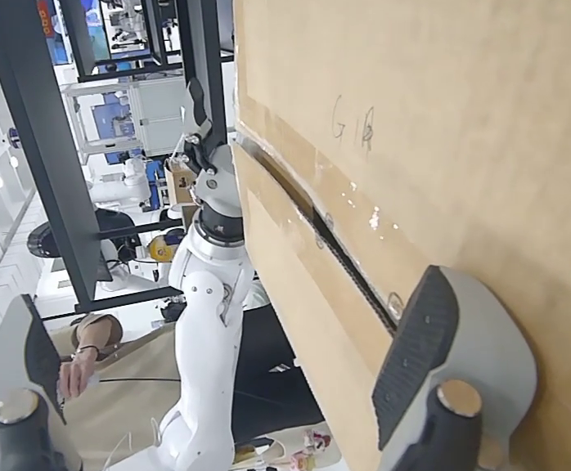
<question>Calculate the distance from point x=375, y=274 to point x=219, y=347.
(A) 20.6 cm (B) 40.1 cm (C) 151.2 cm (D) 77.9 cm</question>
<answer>B</answer>
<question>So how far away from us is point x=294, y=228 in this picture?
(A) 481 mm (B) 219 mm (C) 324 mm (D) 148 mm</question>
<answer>B</answer>
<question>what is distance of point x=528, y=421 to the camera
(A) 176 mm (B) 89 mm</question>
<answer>B</answer>
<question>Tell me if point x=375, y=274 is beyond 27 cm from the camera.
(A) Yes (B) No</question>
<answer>B</answer>
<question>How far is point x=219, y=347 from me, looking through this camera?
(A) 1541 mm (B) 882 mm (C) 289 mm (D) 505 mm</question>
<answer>D</answer>
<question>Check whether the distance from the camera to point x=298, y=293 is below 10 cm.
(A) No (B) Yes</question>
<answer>A</answer>
